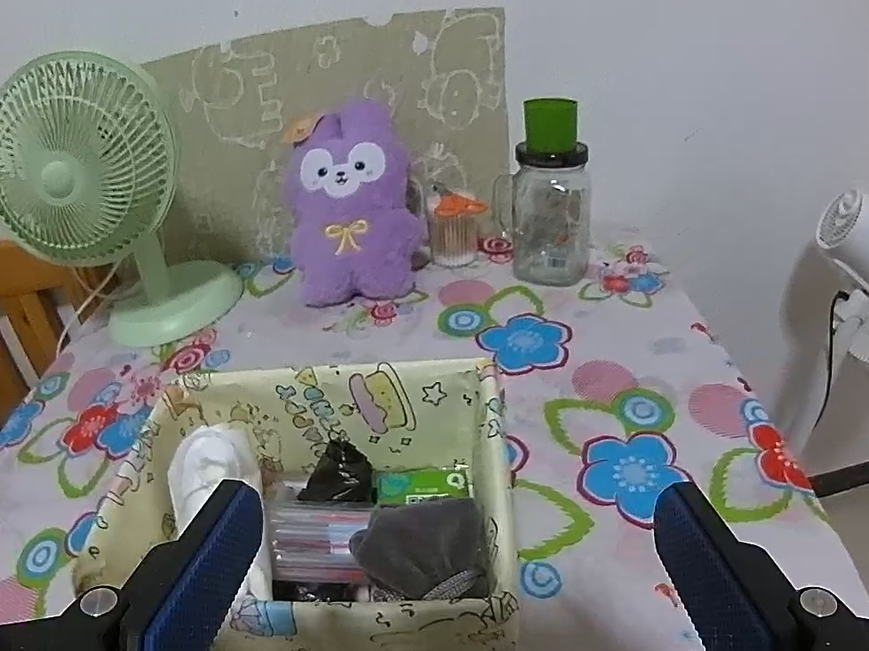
Query: 0.094 m wide hole, the purple plush toy pass or not
A) No
B) Yes
Result: A)
Query: Estimate depth: the white cloth at <211, 454>.
A) 0.21 m
B) 0.72 m
C) 0.12 m
D) 0.39 m
Result: A)
Query: So how far away from us is the yellow box in this picture?
A) 0.07 m
B) 0.31 m
C) 0.15 m
Result: B)
Query: camera to the purple plush toy distance pls
A) 4.28 m
B) 2.13 m
C) 1.06 m
D) 0.52 m
Result: D)
